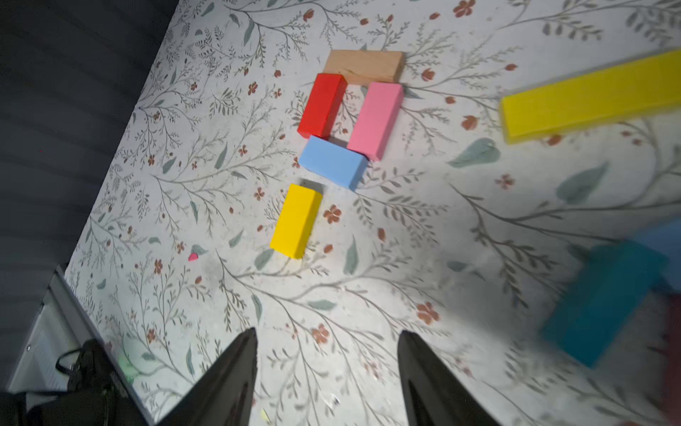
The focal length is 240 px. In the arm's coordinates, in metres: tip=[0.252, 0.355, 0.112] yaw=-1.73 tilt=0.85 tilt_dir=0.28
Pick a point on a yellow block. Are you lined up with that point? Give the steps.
Yellow block: pixel (296, 220)
Going straight down, the gripper lands at: (387, 317)
Gap right in the picture ≈ -0.076 m
Gap up in the picture ≈ 0.073 m
Picture right, in the arm's axes = (cos(yaw), sin(yaw)) = (cos(-1.73), sin(-1.73)) = (-0.159, -0.987)
Picture up, in the arm's axes = (-sin(yaw), cos(yaw)) = (0.987, -0.159)
Move = gap right × picture right + gap up × picture up = -0.076 × (-0.159, -0.987) + 0.073 × (0.987, -0.159) = (0.084, 0.063) m
Target = tip + move = (0.252, 0.355) + (0.084, 0.063) = (0.336, 0.418) m
Distance to move = √(0.084² + 0.063²) = 0.105 m
Lined up (within 0.02 m)? 0.105 ≥ 0.02, so no
